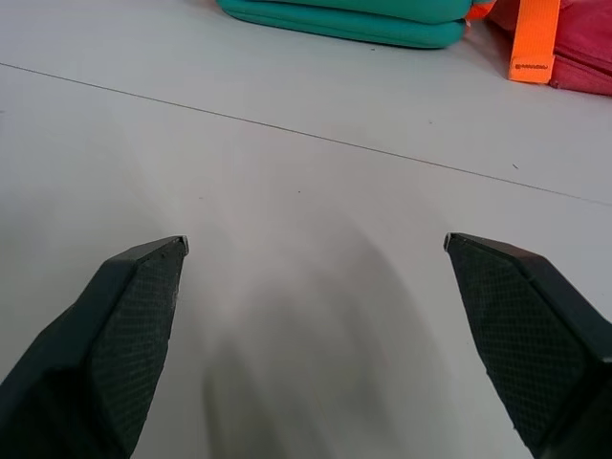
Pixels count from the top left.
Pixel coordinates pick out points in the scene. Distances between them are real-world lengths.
What's the straight distance from the point at (413, 377) over to the point at (435, 207)?
3.2 in
Need depth of the point at (218, 112) from the camera.
8.0 in
nearer the camera? the point at (186, 185) or the point at (413, 377)
the point at (413, 377)
Estimate depth: the point at (124, 353).
2.6 in
Quick one: depth of the point at (187, 118)?
7.9 in
Of the point at (366, 333) and the point at (435, 207), which one is farther from the camera?
the point at (435, 207)
